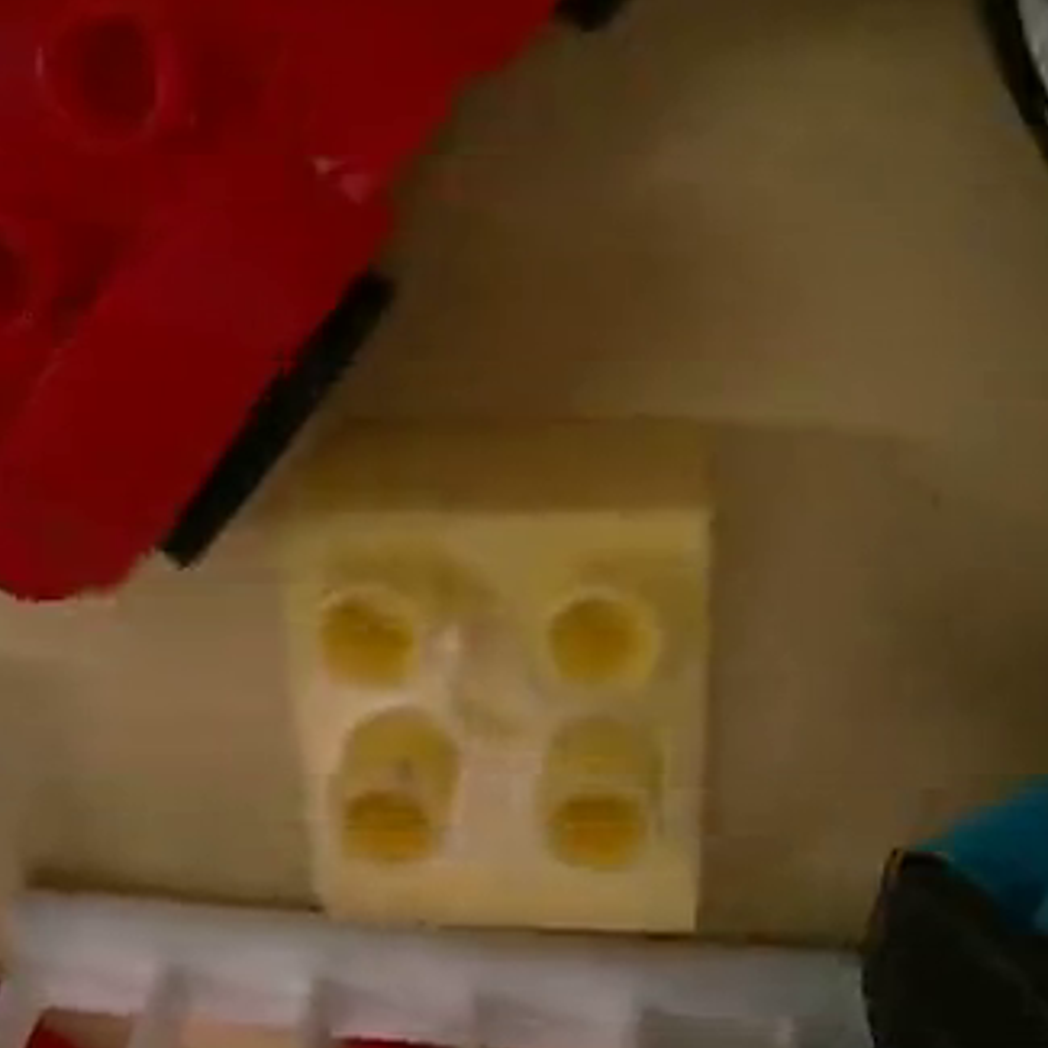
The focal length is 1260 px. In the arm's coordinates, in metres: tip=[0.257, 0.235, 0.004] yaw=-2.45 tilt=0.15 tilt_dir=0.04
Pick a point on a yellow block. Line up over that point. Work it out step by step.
Yellow block: at (501, 675)
Spot straight below the gripper: (429, 883)
Error right in the picture ≈ 0.005 m
Error up in the picture ≈ 0.019 m
Picture right, in the arm's axes = (cos(yaw), sin(yaw)) = (cos(-2.45), sin(-2.45)) = (-0.770, -0.638)
Picture up, in the arm's axes = (-sin(yaw), cos(yaw)) = (0.638, -0.770)
Move = error right × picture right + error up × picture up = 0.005 × (-0.770, -0.638) + 0.019 × (0.638, -0.770) = (0.008, -0.018) m
New position = tip + move = (0.257, 0.235) + (0.008, -0.018) = (0.265, 0.217) m
Length of the move = √(0.008² + (-0.018)²) = 0.01970 m
Lined up before moving (within 0.02 m)? 0.01970 < 0.02, so yes
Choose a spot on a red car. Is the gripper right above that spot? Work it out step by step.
Red car: at (101, 111)
Spot straight below the gripper: (429, 883)
Error right in the picture ≈ -0.020 m
Error up in the picture ≈ 0.059 m
Picture right, in the arm's axes = (cos(yaw), sin(yaw)) = (cos(-2.45), sin(-2.45)) = (-0.770, -0.638)
Picture up, in the arm's axes = (-sin(yaw), cos(yaw)) = (0.638, -0.770)
Move = error right × picture right + error up × picture up = -0.020 × (-0.770, -0.638) + 0.059 × (0.638, -0.770) = (0.053, -0.033) m
New position = tip + move = (0.257, 0.235) + (0.053, -0.033) = (0.310, 0.202) m
Length of the move = √(0.053² + (-0.033)²) = 0.062 m
Lined up (within 0.02 m)? 0.062 ≥ 0.02, so no
